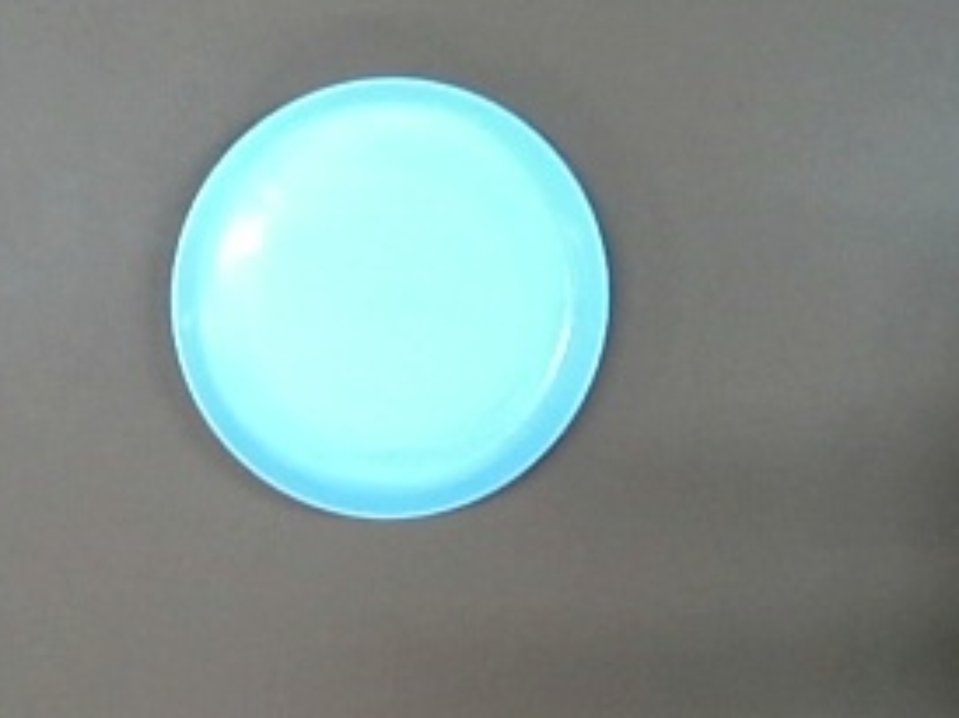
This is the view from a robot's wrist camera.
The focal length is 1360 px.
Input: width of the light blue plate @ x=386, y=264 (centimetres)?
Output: 18 cm
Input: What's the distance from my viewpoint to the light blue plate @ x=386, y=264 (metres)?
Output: 0.58 m
